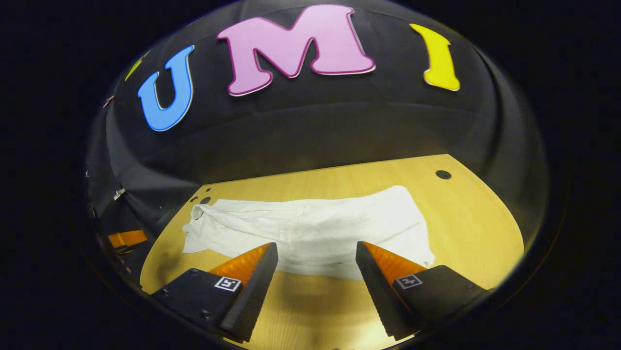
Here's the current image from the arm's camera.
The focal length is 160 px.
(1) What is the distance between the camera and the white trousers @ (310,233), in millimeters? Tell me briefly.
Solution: Approximately 276 millimetres.
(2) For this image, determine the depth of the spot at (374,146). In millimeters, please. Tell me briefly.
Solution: Roughly 444 millimetres from the viewpoint.
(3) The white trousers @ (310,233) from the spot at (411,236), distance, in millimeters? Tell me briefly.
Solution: 185 millimetres or so.
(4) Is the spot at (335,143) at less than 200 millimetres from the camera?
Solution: no
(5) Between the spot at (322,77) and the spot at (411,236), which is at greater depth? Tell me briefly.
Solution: Looks like the spot at (322,77).
